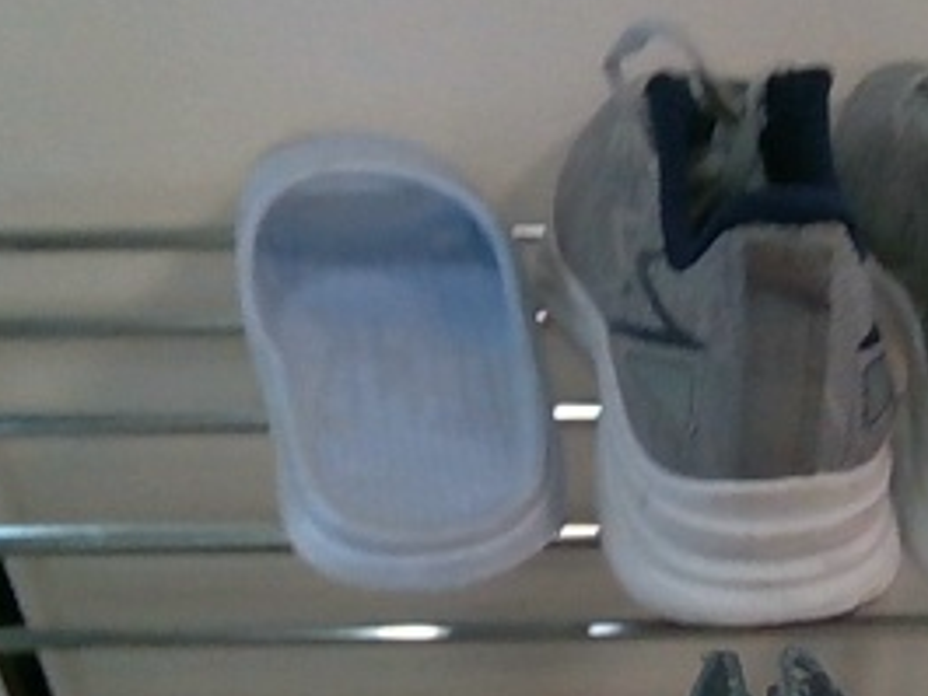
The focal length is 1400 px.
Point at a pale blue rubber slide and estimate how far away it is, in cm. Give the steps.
Pixel: (386, 313)
Edges: (259, 387), (530, 332)
Apparent size = √((530 − 259)² + (387 − 332)²) = 277 px
Real size ≈ 8.5 cm
Distance = focal length × real size / apparent size = 1400 × 8.5 / 277 = 43.0 cm
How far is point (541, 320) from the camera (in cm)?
47.4
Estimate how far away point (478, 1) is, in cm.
51.3
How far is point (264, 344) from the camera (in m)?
0.43
